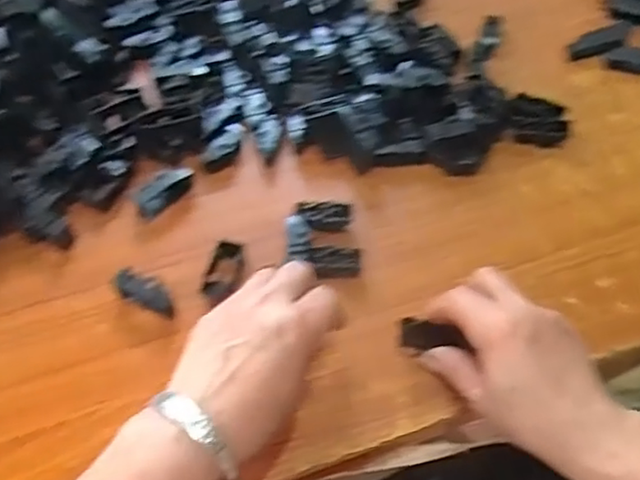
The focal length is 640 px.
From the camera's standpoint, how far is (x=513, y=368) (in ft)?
1.224

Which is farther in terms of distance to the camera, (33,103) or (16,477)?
(33,103)

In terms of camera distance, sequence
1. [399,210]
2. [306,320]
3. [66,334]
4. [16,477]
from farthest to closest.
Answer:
1. [399,210]
2. [66,334]
3. [16,477]
4. [306,320]

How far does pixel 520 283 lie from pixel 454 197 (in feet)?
0.287

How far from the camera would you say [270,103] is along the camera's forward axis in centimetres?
55.9

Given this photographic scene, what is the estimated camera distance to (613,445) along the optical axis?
1.107ft

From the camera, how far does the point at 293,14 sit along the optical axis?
0.611 meters

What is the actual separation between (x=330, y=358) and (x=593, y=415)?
17.5 centimetres

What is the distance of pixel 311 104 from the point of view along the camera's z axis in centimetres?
53.5

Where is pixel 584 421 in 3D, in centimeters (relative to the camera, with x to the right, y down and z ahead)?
(14.4, 9.9, 34.8)

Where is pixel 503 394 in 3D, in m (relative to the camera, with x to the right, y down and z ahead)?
(0.109, 0.091, 0.378)

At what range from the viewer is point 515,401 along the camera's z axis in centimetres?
37.2

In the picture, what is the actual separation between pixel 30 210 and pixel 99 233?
0.054 m

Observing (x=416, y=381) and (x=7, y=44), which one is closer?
(x=416, y=381)

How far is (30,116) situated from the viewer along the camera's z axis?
1.798 feet

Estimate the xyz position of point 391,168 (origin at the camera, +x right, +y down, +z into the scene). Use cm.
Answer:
(6.0, -6.0, 53.1)

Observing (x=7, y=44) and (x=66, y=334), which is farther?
(x=7, y=44)

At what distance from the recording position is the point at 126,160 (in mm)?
538

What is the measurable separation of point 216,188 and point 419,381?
230 millimetres

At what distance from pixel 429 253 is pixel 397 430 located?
13.4 centimetres

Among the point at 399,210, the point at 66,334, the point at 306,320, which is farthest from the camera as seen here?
the point at 399,210

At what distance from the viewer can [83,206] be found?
0.518m

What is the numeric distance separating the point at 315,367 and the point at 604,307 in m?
0.213
